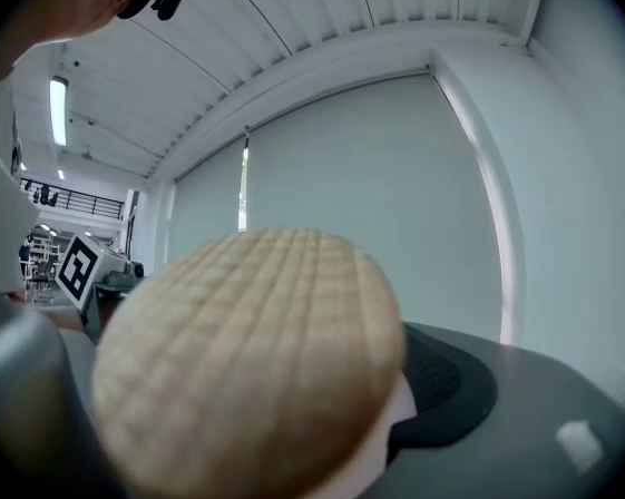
**Question:** is the point at column 355, row 167 nearer to camera compared to the point at column 287, row 194
Write 1 for yes and 0 for no.
**Answer:** 1

**Question:** Would you say the point at column 349, row 187 or the point at column 274, row 150 is farther from the camera?
**Answer:** The farther one is the point at column 274, row 150.

**Question:** Estimate how far from the lens the point at column 197, row 240 is. Give it in meters.
**Answer:** Depth: 1.68 m.

**Question:** Can you tell how far the point at column 176, row 193 is from the camera in meters?
**Answer:** Depth: 2.14 m.

**Question:** Estimate the camera's range to the point at column 167, row 194. Give it in meters.
**Answer:** 2.11 m, roughly.

